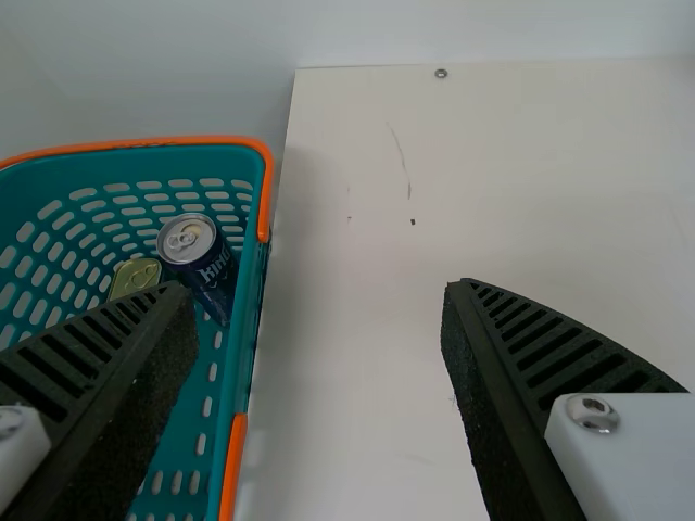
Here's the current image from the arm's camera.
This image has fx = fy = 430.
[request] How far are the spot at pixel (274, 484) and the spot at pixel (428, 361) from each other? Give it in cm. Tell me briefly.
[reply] About 13.9 centimeters.
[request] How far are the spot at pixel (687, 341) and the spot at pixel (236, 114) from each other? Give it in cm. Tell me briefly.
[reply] About 53.9 centimeters.
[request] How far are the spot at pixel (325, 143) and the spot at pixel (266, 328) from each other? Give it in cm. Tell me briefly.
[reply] About 20.5 centimeters.
